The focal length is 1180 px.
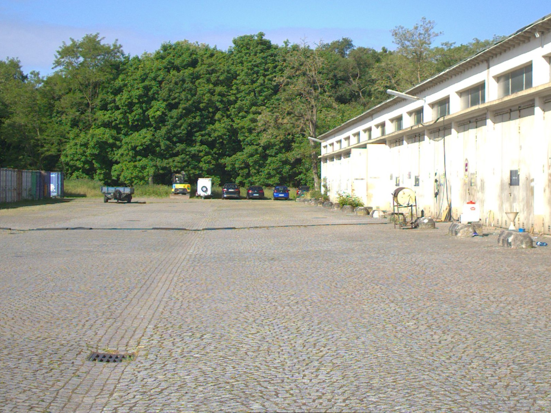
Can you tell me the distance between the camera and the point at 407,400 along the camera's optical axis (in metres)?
8.41

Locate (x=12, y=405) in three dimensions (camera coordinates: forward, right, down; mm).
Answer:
(8286, -1837, 1381)

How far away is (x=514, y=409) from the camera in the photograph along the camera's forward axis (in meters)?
7.90

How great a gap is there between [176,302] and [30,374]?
6012mm

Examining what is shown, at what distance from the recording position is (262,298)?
15.8 metres

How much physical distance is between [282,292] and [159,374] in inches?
263

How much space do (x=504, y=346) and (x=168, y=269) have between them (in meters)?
11.2

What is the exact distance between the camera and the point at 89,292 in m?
16.7

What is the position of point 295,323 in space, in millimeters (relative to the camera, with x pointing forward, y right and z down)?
(12877, 220, 1269)

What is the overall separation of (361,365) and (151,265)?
41.2 ft

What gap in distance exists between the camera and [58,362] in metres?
10.5

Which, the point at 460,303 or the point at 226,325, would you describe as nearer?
the point at 226,325

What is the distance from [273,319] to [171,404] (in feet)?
16.9

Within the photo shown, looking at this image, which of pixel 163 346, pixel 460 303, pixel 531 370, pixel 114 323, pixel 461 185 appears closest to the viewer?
pixel 531 370

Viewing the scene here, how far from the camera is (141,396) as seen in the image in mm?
8823

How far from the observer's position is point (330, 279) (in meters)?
18.3

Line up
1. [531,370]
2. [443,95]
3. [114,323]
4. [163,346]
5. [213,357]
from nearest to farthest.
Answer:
[531,370]
[213,357]
[163,346]
[114,323]
[443,95]

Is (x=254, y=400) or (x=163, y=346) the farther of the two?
(x=163, y=346)

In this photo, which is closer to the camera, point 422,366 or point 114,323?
point 422,366

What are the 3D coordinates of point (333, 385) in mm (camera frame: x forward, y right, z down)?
(9005, 441, 1358)

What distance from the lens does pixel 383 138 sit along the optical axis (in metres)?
66.0

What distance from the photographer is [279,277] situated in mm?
18917

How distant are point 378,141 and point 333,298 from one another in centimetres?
5515
